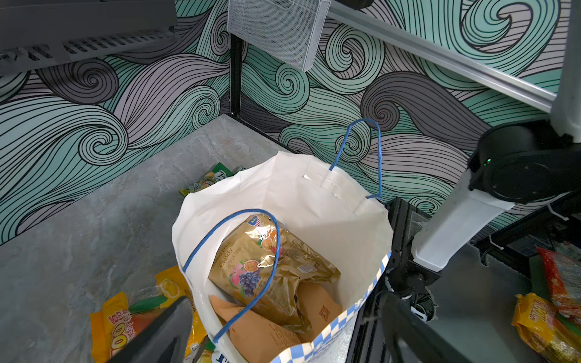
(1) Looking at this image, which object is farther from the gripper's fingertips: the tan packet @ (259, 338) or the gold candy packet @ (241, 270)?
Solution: the gold candy packet
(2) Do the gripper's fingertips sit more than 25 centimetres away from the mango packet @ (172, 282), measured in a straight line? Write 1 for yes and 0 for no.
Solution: 1
